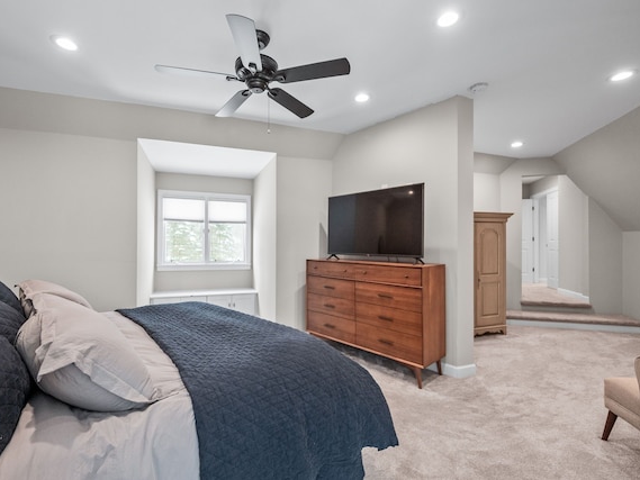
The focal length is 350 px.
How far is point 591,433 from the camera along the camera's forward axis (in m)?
2.34

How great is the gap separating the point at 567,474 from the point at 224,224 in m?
4.79

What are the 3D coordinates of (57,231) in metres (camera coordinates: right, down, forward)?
(-2.56, -0.09, 3.30)

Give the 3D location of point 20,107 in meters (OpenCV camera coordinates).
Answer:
(-2.71, -1.20, 3.04)

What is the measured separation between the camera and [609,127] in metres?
4.34

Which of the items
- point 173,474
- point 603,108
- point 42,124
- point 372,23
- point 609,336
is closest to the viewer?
point 173,474

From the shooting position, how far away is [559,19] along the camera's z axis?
7.49 feet

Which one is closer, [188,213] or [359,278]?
[359,278]

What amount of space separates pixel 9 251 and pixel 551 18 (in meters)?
4.68

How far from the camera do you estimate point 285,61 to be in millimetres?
2713

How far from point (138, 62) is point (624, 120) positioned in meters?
5.08

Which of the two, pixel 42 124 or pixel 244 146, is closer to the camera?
pixel 42 124

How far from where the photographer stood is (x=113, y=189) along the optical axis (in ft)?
11.5

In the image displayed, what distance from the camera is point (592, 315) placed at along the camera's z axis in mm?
5311

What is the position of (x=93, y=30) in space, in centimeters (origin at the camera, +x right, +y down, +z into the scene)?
(-151, -140, 227)

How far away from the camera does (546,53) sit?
2.70 meters

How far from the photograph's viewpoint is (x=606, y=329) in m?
5.00

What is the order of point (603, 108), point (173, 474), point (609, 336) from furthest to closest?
point (609, 336) → point (603, 108) → point (173, 474)

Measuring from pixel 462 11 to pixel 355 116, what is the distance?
181 cm

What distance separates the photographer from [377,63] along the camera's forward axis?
2781 millimetres

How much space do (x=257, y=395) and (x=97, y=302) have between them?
2.97 meters

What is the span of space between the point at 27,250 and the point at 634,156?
21.6 feet
